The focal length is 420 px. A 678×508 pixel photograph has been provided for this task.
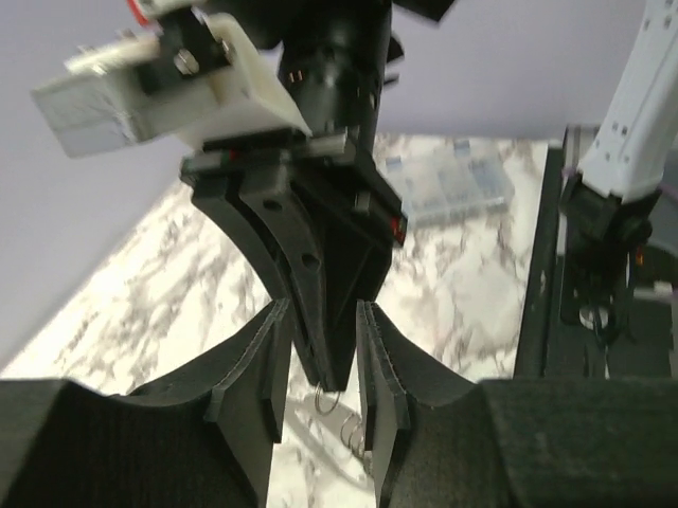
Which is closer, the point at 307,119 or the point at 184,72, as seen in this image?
the point at 184,72

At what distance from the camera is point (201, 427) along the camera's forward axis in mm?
63

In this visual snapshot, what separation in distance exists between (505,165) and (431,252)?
0.23m

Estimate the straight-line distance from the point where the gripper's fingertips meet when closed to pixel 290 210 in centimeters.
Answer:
4.1

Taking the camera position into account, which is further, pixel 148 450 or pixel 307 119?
pixel 307 119

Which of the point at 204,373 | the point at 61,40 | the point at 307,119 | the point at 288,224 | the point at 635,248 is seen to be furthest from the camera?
the point at 61,40

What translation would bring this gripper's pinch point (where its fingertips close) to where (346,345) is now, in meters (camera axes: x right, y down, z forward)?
(0.009, 0.026, 0.068)

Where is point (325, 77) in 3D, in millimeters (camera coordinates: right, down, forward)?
(-8, -85, 193)

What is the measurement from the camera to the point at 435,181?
660 millimetres

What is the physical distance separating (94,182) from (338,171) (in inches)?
28.12

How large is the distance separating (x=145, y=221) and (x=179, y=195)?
86mm

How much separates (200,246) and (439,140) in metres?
0.48

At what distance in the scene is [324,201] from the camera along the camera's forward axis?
6.71 inches

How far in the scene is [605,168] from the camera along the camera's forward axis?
41.6cm

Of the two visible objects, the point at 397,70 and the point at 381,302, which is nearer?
the point at 381,302

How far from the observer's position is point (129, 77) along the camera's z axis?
113mm

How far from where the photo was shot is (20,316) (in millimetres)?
657

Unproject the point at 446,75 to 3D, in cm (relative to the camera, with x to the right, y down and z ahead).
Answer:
(18.5, -32.8, 73.6)

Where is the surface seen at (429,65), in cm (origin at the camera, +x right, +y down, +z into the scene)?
(15.5, -34.5, 73.3)

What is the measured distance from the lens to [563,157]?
0.69 m

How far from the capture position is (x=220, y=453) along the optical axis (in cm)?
7.3

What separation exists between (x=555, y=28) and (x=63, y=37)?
0.76 m

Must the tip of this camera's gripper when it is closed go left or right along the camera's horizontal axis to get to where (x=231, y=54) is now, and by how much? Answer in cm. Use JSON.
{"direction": "left", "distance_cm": 2.9}

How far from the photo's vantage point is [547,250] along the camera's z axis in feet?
1.90

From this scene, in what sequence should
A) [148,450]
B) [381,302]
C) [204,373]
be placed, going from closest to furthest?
[148,450]
[204,373]
[381,302]

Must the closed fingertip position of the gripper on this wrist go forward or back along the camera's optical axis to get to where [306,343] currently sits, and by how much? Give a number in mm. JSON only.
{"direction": "forward", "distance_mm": 59}
